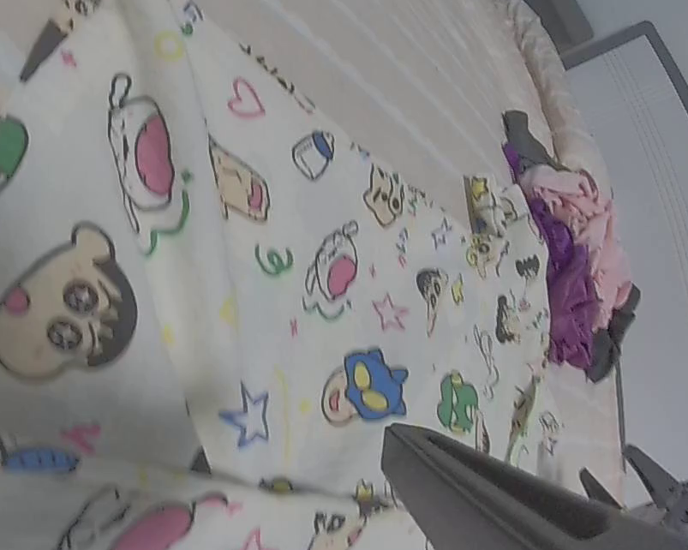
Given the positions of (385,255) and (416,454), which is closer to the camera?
(416,454)

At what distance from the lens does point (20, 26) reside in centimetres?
11.5

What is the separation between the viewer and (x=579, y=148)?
104.5 cm

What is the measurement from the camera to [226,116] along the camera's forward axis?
194 millimetres

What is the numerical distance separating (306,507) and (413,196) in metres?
0.226

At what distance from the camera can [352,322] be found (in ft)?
0.802

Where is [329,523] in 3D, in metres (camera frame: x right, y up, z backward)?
(0.000, -0.105, -0.183)

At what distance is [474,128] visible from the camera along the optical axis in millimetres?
555

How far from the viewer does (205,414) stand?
145mm

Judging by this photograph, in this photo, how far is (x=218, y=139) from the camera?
187mm

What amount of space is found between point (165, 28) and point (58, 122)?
5.8cm

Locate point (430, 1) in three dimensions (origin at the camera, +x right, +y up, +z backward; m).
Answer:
(0.150, 0.387, -0.602)

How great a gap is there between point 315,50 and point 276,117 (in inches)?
3.70

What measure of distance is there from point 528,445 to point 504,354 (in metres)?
0.112

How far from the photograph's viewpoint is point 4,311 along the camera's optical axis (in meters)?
0.098

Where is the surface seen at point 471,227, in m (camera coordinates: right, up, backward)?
(0.123, 0.043, -0.441)

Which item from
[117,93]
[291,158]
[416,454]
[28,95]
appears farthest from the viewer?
[291,158]

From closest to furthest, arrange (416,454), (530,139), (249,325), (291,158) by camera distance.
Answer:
(416,454) → (249,325) → (291,158) → (530,139)

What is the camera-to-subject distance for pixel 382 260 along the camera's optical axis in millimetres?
283

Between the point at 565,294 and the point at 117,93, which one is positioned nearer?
the point at 117,93

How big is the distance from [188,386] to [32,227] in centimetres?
7.3

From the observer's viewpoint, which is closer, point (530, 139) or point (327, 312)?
point (327, 312)

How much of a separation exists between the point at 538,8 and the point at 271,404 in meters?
1.904
